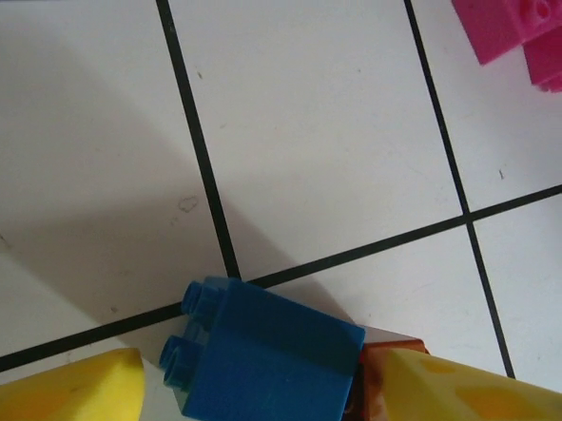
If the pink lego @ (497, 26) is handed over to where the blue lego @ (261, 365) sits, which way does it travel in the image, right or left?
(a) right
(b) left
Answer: b
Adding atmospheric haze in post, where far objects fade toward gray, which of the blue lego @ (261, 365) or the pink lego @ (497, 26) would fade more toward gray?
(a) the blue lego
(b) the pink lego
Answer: b
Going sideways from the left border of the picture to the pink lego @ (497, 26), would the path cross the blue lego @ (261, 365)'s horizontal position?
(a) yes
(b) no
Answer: a
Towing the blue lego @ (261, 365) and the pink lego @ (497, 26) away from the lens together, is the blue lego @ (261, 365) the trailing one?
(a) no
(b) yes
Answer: b
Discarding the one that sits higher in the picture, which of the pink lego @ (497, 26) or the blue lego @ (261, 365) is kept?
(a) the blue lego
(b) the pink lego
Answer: a
